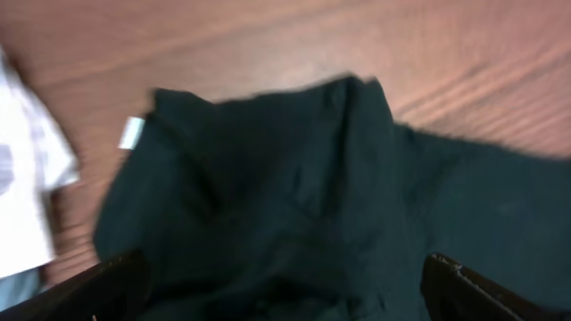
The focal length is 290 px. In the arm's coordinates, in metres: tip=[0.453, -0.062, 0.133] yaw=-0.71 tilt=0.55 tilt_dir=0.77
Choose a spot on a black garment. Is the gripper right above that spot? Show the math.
Black garment: at (286, 201)
Spot straight below the gripper: (275, 220)
Error right in the image: about 0.009 m
Error up in the image: about 0.014 m
Image right, in the arm's axes = (cos(yaw), sin(yaw)) = (cos(-0.71), sin(-0.71)) = (0.758, -0.652)
Image up, in the arm's axes = (-sin(yaw), cos(yaw)) = (0.652, 0.758)
Move = error right * image right + error up * image up = 0.009 * (0.758, -0.652) + 0.014 * (0.652, 0.758) = (0.016, 0.005) m
New position = tip + move = (0.453, -0.062) + (0.016, 0.005) = (0.469, -0.057) m
Distance to move = sqrt(0.016^2 + 0.005^2) = 0.017 m
Lined up (within 0.02 m)? 0.017 < 0.02, so yes
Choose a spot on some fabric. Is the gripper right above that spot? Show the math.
Fabric: at (38, 161)
Spot straight below the gripper: (275, 220)
Error right in the image: about -0.166 m
Error up in the image: about 0.041 m
Image right, in the arm's axes = (cos(yaw), sin(yaw)) = (cos(-0.71), sin(-0.71)) = (0.758, -0.652)
Image up, in the arm's axes = (-sin(yaw), cos(yaw)) = (0.652, 0.758)
Move = error right * image right + error up * image up = -0.166 * (0.758, -0.652) + 0.041 * (0.652, 0.758) = (-0.099, 0.139) m
New position = tip + move = (0.453, -0.062) + (-0.099, 0.139) = (0.354, 0.077) m
Distance to move = sqrt((-0.099)^2 + 0.139^2) = 0.171 m
Lined up (within 0.02 m)? 0.171 >= 0.02, so no
